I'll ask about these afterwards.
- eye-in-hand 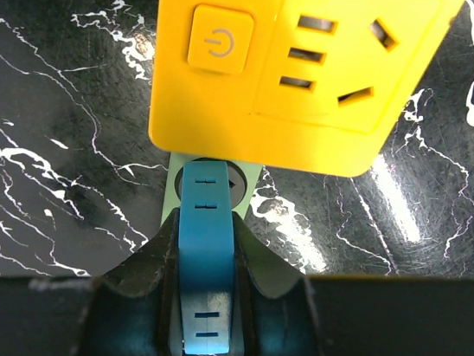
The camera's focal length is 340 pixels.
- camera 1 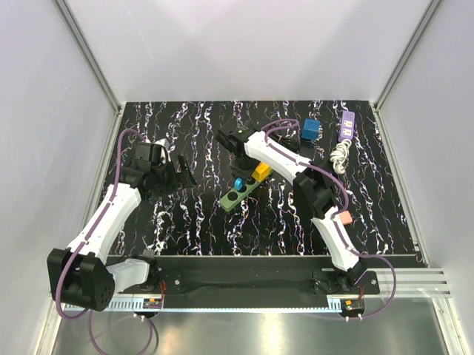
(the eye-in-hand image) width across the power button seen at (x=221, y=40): 12 millimetres
